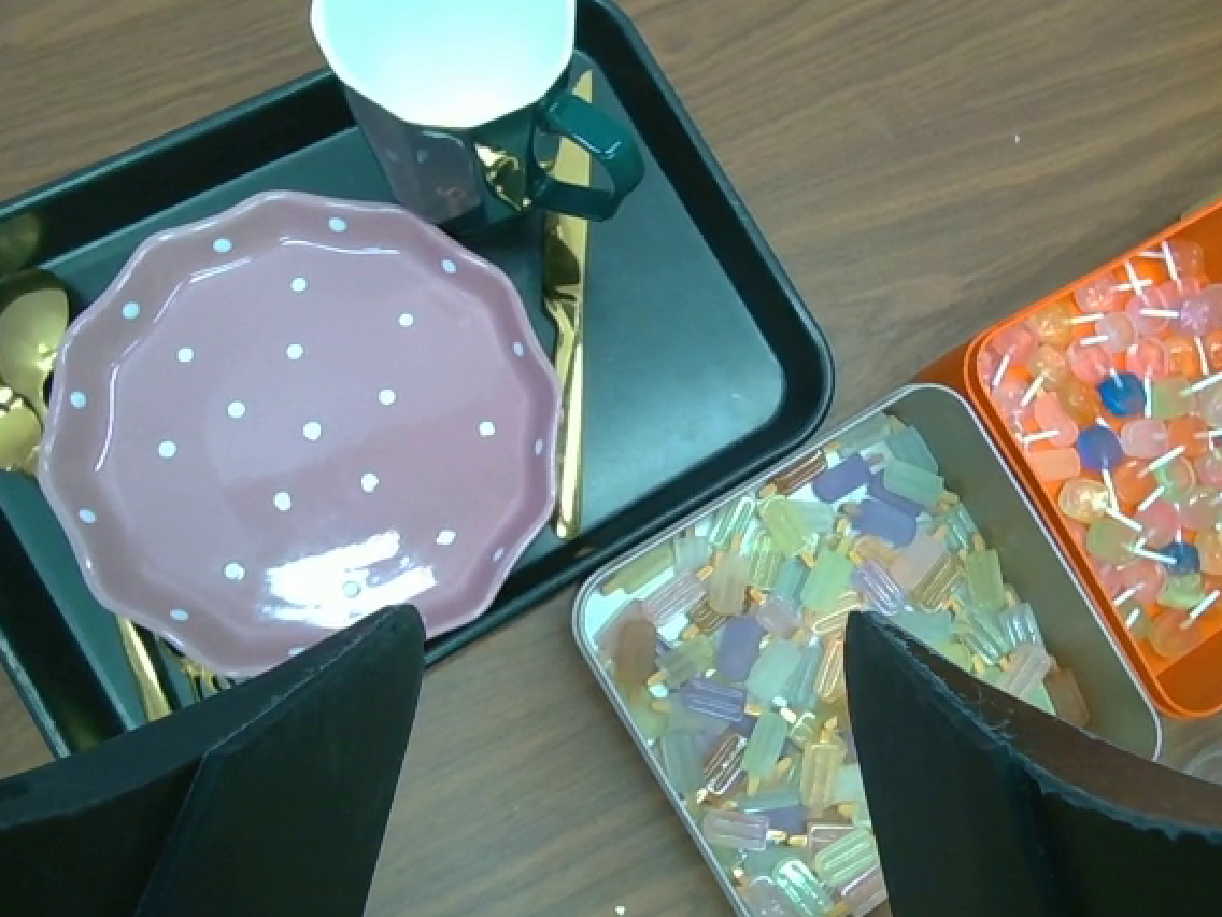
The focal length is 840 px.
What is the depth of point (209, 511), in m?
0.332
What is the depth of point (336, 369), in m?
0.348
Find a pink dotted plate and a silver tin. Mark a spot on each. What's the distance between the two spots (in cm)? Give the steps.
Pink dotted plate: pixel (300, 418), depth ~ 34.3 cm
Silver tin: pixel (816, 590), depth ~ 37.3 cm
Offset in the image plane ~ 22.9 cm
Depth offset = 37.3 - 34.3 = 3.0 cm
Straight-line distance = sqrt(offset in the image plane**2 + depth offset**2) = sqrt(22.9**2 + 3.0**2) = 23.1 cm
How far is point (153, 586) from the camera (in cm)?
32.1
